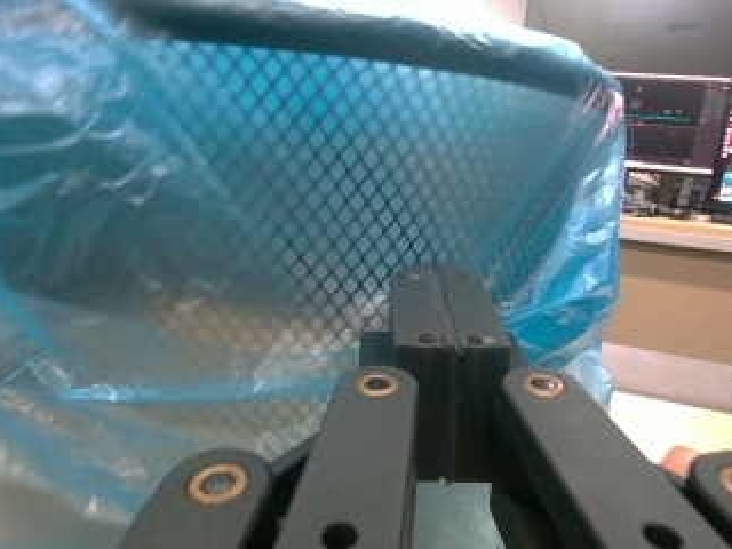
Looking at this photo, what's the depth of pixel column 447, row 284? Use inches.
4.6 inches

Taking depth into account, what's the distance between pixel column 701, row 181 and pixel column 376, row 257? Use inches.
82.3 inches

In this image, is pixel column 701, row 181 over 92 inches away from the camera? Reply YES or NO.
NO

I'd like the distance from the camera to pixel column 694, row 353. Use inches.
58.0 inches

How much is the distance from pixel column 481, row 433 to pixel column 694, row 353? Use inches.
67.6 inches

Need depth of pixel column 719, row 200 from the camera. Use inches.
69.6 inches

